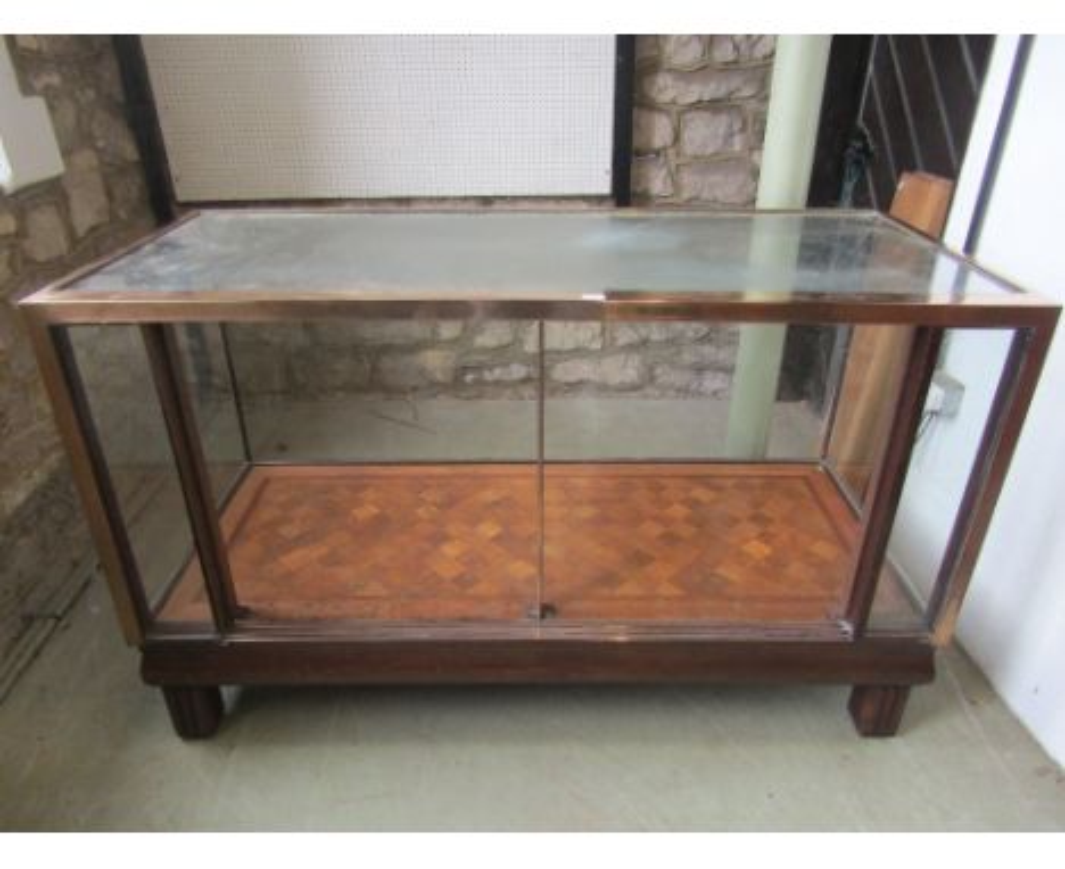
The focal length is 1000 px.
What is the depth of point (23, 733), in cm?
167.0
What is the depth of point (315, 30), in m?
2.187
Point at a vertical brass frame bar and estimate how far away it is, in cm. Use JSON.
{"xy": [92, 476], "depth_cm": 140.5}
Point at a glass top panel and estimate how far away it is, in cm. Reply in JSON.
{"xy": [547, 258], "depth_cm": 149.8}
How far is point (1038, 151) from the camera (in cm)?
157.5
